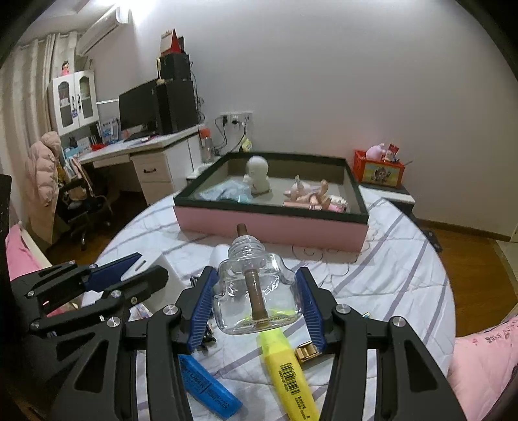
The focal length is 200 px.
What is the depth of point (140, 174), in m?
1.119
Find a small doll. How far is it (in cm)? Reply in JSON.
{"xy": [308, 197], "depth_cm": 29.8}
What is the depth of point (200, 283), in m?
0.096
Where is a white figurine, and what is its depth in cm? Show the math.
Pixel: (257, 174)
Edges: (254, 155), (257, 195)
Size in pixels = √((257 − 254)² + (195 − 155)²) = 40 px
True size ≈ 7.5 cm
Depth = focal length × true size ÷ size in pixels = 200 × 7.5 ÷ 40 = 37.5 cm
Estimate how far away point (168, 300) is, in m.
0.150
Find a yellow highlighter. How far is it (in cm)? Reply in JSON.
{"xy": [287, 366], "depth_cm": 12.9}
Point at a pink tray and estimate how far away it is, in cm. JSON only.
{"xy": [272, 228], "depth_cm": 26.4}
